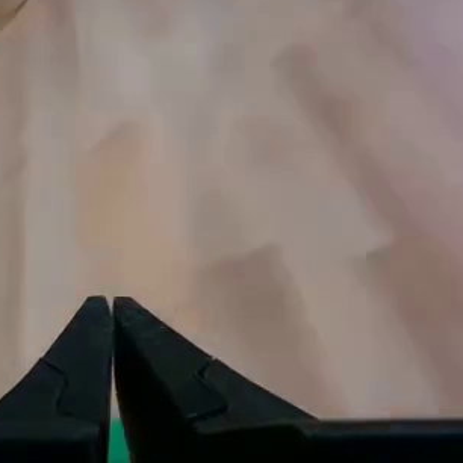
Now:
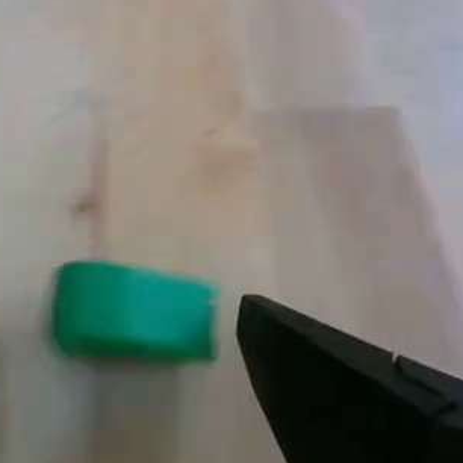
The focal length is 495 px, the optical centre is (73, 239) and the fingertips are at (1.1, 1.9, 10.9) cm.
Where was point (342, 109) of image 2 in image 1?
[239, 254]
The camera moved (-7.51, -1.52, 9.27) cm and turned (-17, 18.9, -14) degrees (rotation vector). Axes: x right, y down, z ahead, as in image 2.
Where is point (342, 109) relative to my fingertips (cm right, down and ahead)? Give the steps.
Same point in image 1: (239, 254)
Lens distortion: small
Corrected for the turn = (239, 254) rotated by (17, -18.9, 14) degrees = (82, 127)
Parallax in x = 82 − 342 = -260 px
Pixels from centre = 82 − 73 = 9 px
Depth = (focal length × move right − pixels from centre × move ahead) ÷ parallax = (495 × (-7.51) − 9 × 9.27) ÷ (-260) = (-3717.45 − 83.43) ÷ (-260) = -3800.88 ÷ (-260) = 14.6 cm
Right of the camera = (x − centre x) × depth ÷ focal length = (342 − 73) × 14.6 ÷ 495 = 7.9 cm
Down from the camera = (y − centre y) × depth ÷ focal length = (109 − 239) × 14.6 ÷ 495 = -3.8 cm
Offset = (right, down, depth) − fingertips = (7.9, -3.8, 14.6) − (1.1, 1.9, 10.9) = (6.8, -5.7, 3.7) cm
Between the fingers? no
